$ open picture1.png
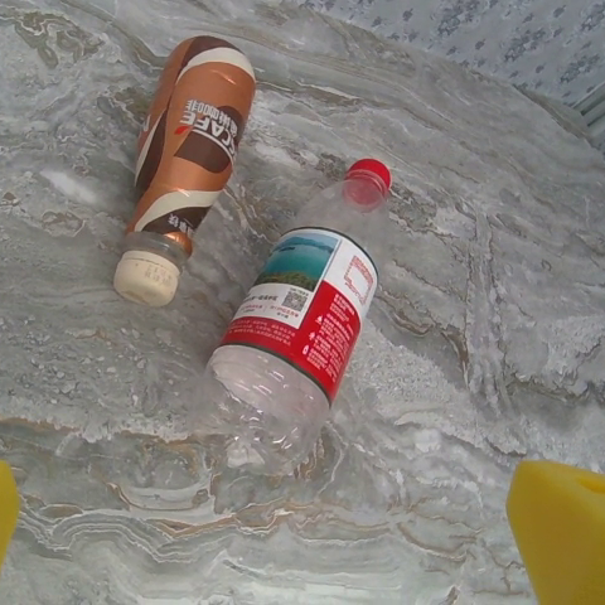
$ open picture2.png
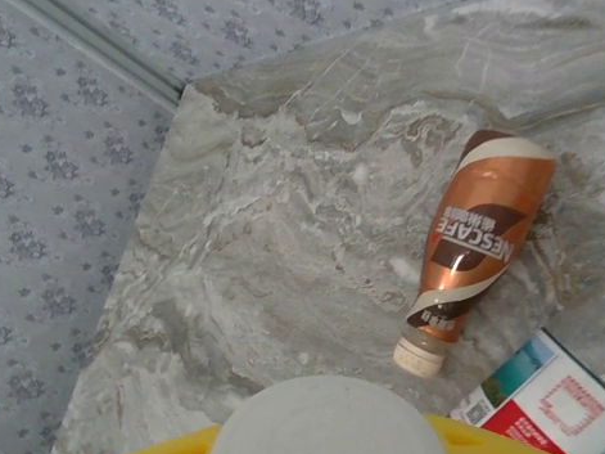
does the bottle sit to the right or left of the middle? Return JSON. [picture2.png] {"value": "right"}
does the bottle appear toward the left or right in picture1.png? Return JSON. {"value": "left"}
